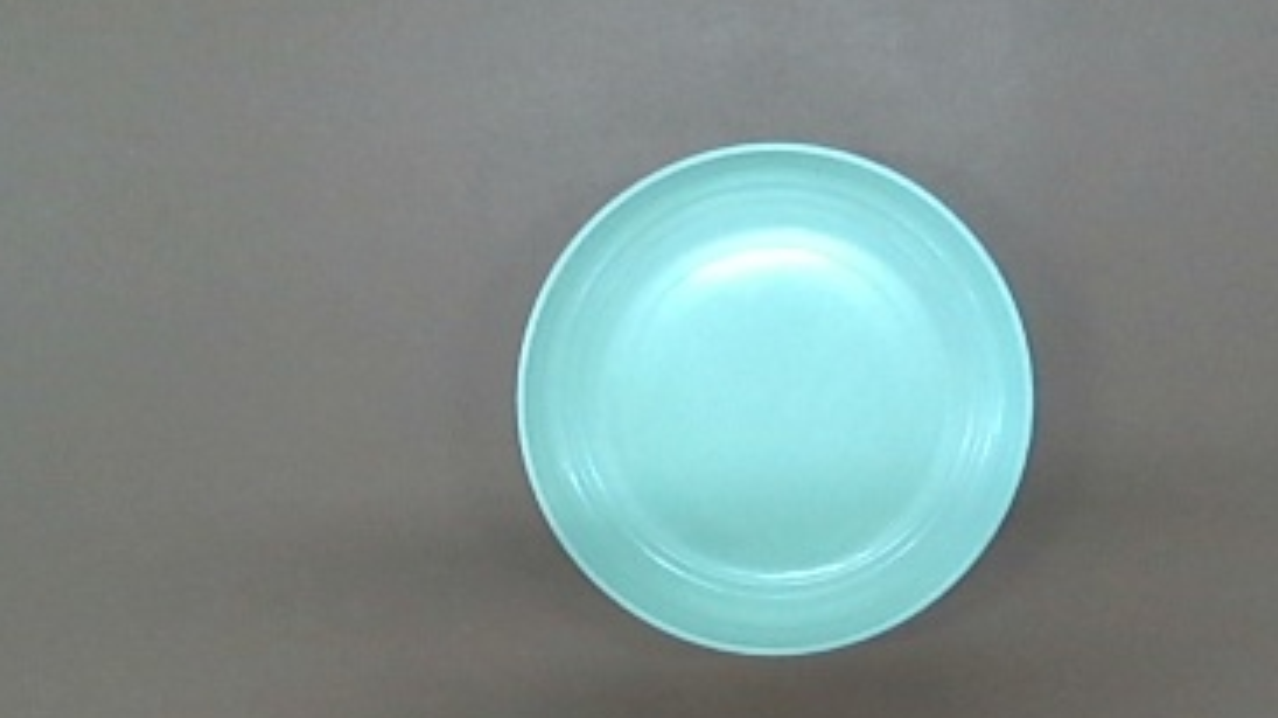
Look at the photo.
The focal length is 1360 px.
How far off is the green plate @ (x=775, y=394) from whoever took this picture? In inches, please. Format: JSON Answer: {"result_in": 21.1}
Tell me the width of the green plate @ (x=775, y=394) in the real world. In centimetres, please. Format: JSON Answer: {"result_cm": 19.5}
